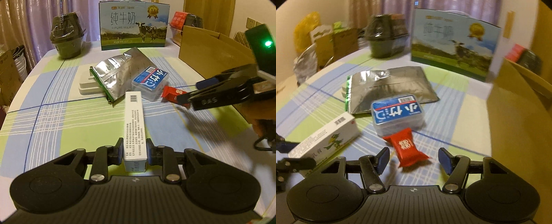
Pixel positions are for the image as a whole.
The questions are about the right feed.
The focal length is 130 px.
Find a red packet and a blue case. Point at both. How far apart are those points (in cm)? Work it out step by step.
Red packet: pixel (408, 148), depth ≈ 17.0 cm
Blue case: pixel (397, 113), depth ≈ 20.3 cm
Gap in the image plane ≈ 5.2 cm
Depth gap = 20.3 - 17.0 = 3.3 cm
Distance = √(gap in the image plane² + depth gap²) = √(5.2² + 3.3²) = 6.2 cm
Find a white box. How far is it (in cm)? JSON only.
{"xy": [324, 136], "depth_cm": 14.8}
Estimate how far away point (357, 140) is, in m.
0.198
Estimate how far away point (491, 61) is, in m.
0.320
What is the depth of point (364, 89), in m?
0.227
